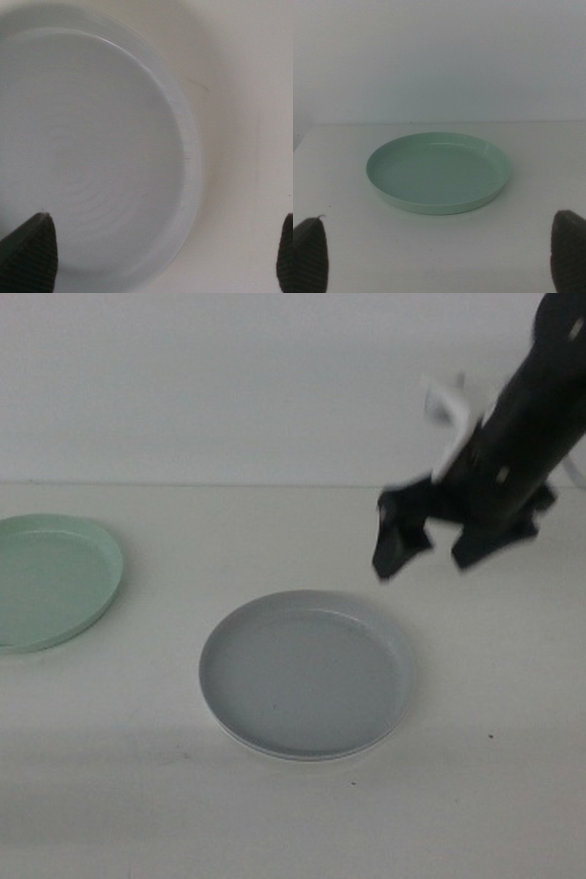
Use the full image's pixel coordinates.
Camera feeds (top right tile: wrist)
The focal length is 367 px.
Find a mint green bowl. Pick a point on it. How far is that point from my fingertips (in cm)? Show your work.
Where the fingertips would meet: at (443, 236), depth: about 11.9 cm
Mint green bowl: at (438, 172), depth: about 48.2 cm
Ahead = object depth - fingertip depth = 48.2 - 11.9 = 36.3 cm
Right of the fingertips: about 0.5 cm
Down from the fingertips: about 0.3 cm
Distance = sqrt(ahead^2 + right^2 + down^2) = sqrt(36.3^2 + 0.5^2 + 0.3^2) = 36.3 cm
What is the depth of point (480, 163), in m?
0.501
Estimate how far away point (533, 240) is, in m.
0.369
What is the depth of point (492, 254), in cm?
35.3
